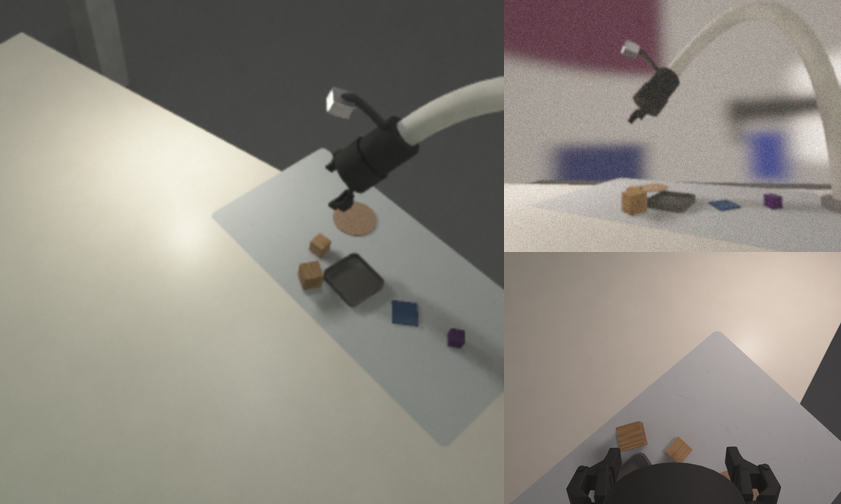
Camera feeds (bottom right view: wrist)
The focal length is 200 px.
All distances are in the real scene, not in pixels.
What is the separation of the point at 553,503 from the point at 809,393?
4.677 ft

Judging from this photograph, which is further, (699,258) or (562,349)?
(699,258)

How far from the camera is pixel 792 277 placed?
1.510ft

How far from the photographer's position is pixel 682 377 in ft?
1.294

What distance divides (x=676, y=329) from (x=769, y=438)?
0.278 meters

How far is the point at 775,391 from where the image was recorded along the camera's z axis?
1.258 ft

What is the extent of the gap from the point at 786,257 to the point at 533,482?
70.3 cm

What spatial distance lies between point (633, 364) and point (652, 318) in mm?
111

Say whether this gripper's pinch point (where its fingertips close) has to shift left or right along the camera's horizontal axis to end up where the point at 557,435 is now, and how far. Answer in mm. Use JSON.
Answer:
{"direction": "left", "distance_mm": 210}

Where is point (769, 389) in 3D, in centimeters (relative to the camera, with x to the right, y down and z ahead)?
(18.5, 2.2, 38.5)

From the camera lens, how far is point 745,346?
1.354 feet

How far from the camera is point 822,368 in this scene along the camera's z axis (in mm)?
1322

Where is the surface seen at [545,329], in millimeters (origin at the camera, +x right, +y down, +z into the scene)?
(-273, -106, 432)

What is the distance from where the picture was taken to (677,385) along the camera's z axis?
390mm

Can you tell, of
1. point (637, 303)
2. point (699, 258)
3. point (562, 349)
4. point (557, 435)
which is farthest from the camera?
point (699, 258)

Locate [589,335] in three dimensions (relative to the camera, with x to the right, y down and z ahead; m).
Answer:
(-0.177, -0.090, 0.426)

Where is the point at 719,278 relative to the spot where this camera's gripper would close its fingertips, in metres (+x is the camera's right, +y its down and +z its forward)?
(0.108, -0.292, 0.299)

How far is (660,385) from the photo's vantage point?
1.281 feet

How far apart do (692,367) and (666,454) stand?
171 millimetres

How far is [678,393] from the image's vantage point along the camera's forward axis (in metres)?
0.385

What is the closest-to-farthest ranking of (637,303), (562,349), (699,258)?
(562,349) → (637,303) → (699,258)

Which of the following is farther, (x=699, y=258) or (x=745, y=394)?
(x=699, y=258)

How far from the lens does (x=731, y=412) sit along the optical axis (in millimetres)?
373

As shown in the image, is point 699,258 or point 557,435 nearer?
point 557,435

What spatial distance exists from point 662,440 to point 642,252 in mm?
441

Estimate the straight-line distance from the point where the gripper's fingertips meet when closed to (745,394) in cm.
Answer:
26.0
